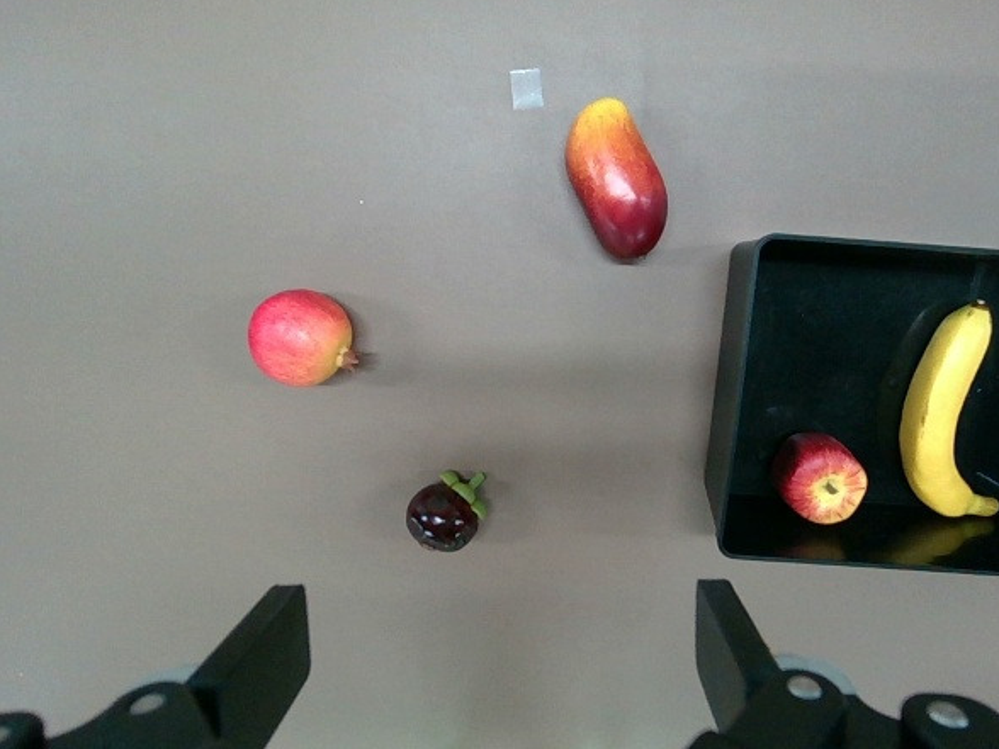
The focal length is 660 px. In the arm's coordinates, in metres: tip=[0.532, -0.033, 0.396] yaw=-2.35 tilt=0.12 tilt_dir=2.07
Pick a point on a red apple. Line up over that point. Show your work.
Red apple: pixel (819, 478)
Going straight down, the gripper lands at: (551, 324)
Error right in the image: about 0.211 m
Error up in the image: about -0.115 m
Image right, in the arm's axes = (cos(yaw), sin(yaw)) = (cos(-2.35), sin(-2.35)) = (-0.703, -0.711)
Image up, in the arm's axes = (-sin(yaw), cos(yaw)) = (0.711, -0.703)
Move = error right * image right + error up * image up = 0.211 * (-0.703, -0.711) + (-0.115) * (0.711, -0.703) = (-0.230, -0.069) m
New position = tip + move = (0.532, -0.033) + (-0.230, -0.069) = (0.302, -0.102) m
Distance to move = sqrt((-0.230)^2 + (-0.069)^2) = 0.240 m
Already lined up (within 0.02 m)? 0.240 >= 0.02, so no
